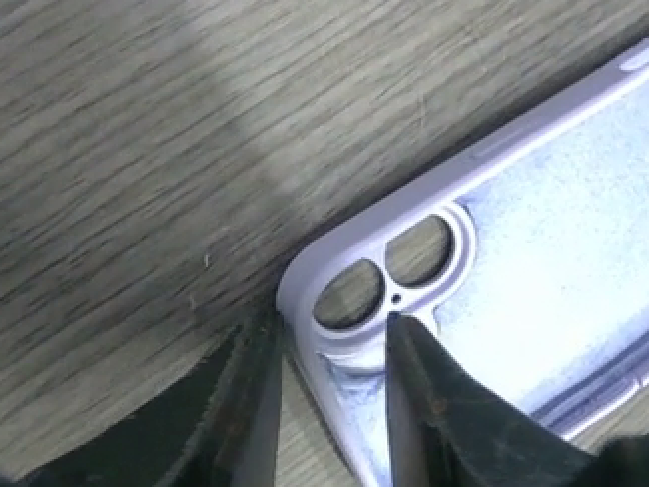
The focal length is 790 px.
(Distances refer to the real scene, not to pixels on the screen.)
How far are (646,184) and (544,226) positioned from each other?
31 millimetres

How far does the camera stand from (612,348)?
0.200 meters

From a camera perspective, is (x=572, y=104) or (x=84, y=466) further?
(x=572, y=104)

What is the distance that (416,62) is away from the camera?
0.483 feet

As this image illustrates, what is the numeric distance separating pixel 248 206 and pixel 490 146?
0.051m

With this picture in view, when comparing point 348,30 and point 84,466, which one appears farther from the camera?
point 348,30

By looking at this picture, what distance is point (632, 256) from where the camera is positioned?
0.627 ft

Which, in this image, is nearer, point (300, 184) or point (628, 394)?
point (300, 184)

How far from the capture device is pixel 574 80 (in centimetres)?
16.5

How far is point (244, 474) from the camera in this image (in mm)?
97

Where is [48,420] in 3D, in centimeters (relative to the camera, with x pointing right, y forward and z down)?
(-4.9, 14.1, 3.1)

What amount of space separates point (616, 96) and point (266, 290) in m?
0.083

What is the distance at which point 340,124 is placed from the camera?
145mm

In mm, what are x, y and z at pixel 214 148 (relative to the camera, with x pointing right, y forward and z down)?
(-19, 136, -16)

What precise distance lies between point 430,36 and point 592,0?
0.039m

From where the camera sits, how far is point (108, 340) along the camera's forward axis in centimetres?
14.0

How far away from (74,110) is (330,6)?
47 millimetres

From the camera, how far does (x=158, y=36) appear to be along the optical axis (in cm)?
12.6

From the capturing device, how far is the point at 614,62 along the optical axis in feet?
0.546

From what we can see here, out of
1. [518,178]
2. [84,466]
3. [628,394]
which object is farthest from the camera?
[628,394]

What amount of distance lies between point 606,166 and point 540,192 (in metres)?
0.019

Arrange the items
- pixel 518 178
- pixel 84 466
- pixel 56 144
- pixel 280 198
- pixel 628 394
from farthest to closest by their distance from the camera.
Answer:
1. pixel 628 394
2. pixel 518 178
3. pixel 280 198
4. pixel 56 144
5. pixel 84 466

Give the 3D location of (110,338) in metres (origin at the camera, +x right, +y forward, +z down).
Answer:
(-0.038, 0.141, 0.017)
